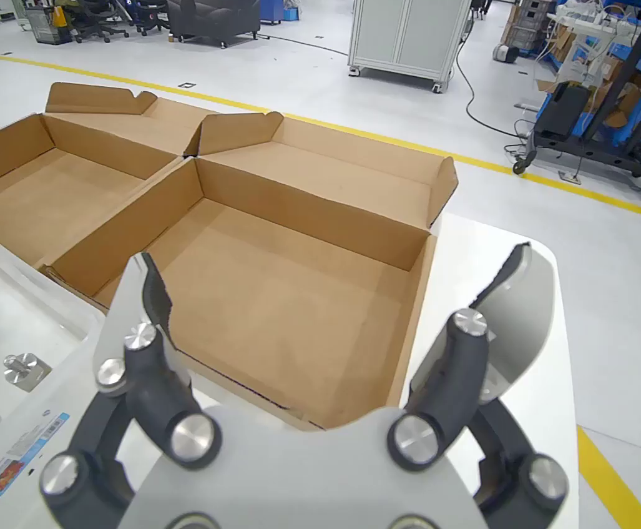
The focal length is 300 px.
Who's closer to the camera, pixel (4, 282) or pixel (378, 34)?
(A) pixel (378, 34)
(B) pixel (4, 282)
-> (B) pixel (4, 282)
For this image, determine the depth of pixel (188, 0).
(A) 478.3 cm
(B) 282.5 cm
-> (B) 282.5 cm
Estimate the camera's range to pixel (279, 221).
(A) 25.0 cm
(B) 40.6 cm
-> (B) 40.6 cm
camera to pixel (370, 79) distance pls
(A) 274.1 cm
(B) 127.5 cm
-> (A) 274.1 cm
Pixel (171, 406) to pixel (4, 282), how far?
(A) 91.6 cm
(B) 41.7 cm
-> (B) 41.7 cm
